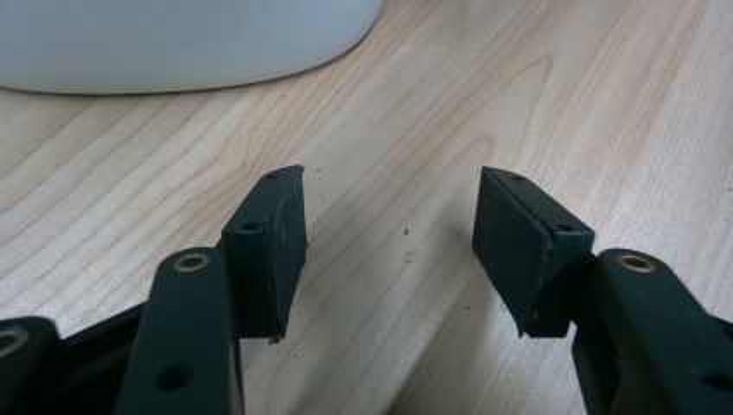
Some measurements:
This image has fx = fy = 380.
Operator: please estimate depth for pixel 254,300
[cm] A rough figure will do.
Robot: ~7 cm
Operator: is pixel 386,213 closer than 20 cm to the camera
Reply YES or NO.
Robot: YES
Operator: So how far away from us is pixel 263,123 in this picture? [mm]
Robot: ~126 mm
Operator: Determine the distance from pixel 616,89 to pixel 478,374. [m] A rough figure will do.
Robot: ~0.11 m
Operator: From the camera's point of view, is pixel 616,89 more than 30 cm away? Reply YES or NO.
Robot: NO
